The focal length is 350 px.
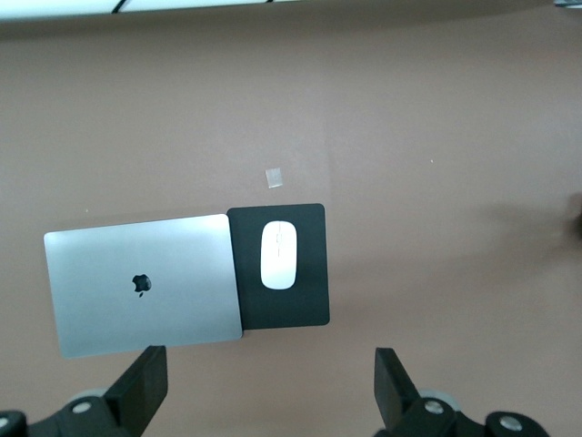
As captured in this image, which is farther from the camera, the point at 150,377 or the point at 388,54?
the point at 388,54

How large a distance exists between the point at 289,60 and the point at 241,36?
0.086 meters

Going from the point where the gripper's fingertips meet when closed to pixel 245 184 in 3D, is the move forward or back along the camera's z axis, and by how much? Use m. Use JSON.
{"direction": "forward", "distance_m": 0.420}

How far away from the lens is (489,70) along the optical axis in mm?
581

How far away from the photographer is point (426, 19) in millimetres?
573

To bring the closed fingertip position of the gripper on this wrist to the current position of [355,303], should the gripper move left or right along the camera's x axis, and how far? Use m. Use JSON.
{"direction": "right", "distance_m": 0.115}

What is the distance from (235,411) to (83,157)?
0.499 m

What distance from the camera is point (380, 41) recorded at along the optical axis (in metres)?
0.573

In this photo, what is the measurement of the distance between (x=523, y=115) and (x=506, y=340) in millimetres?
388

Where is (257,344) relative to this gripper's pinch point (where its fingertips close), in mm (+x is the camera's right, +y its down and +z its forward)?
(-51, 146, 438)

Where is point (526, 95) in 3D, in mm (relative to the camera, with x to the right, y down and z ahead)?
(391, -213, 585)

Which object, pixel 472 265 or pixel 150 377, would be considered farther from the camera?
pixel 472 265

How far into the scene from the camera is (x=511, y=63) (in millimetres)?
581

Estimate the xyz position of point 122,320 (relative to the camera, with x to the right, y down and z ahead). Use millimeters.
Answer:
(-285, 162, 581)

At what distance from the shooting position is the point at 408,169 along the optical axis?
589 mm

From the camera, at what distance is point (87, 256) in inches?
22.54

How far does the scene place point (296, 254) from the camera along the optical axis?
1.944ft

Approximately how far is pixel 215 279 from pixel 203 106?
0.285 meters

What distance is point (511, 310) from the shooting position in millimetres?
610

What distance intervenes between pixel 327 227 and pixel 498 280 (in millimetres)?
312

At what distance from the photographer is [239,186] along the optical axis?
1.915ft

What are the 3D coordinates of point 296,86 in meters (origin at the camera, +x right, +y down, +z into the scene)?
(0.005, -0.223, 0.575)

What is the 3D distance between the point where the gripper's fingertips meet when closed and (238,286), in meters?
0.439

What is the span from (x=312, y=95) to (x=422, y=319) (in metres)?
0.423
